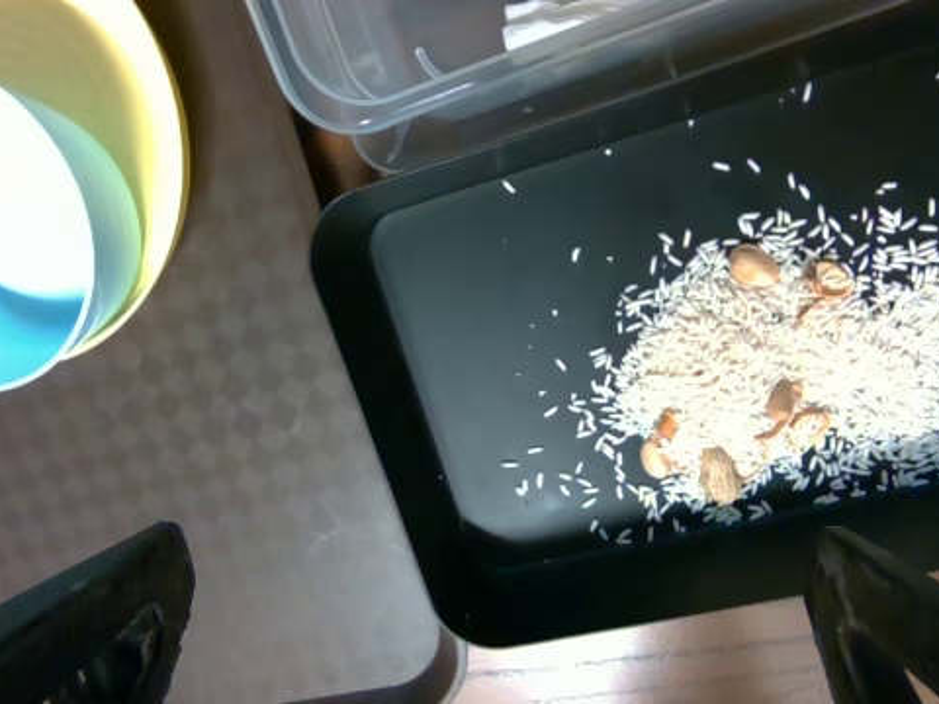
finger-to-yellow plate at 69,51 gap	27.6 cm
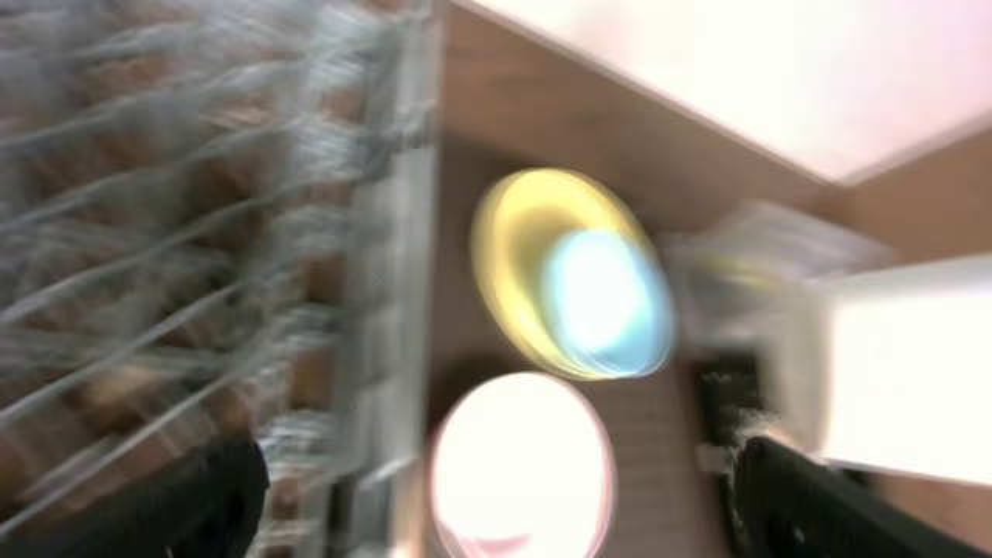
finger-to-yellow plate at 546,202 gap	37.0 cm
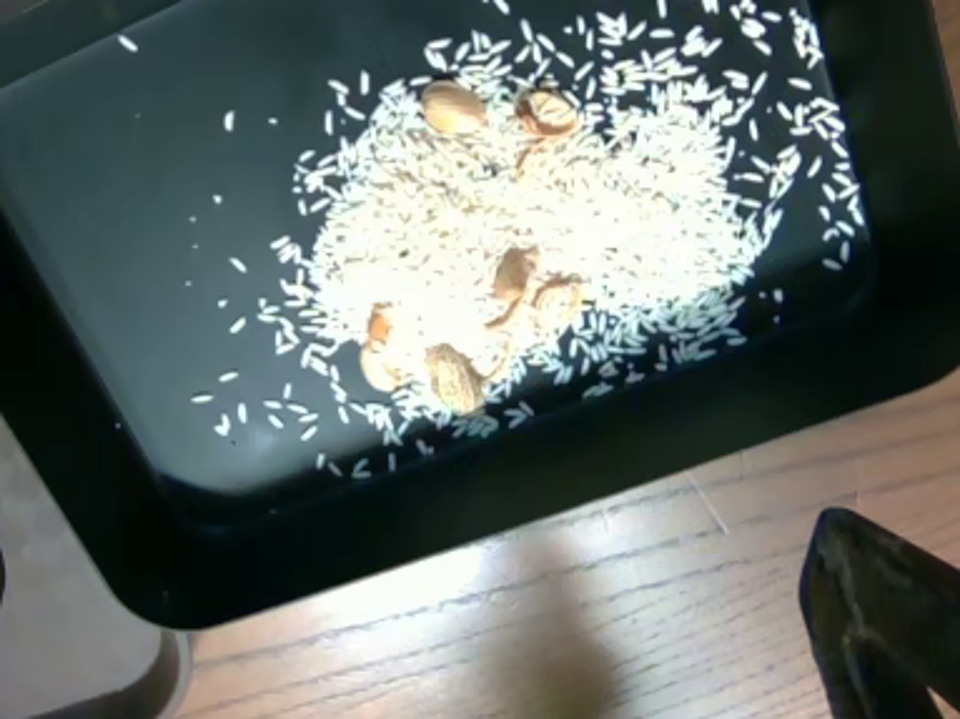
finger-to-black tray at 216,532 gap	21.3 cm
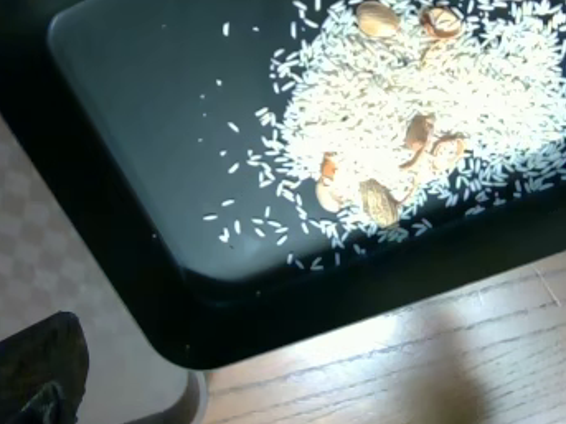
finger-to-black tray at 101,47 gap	20.5 cm
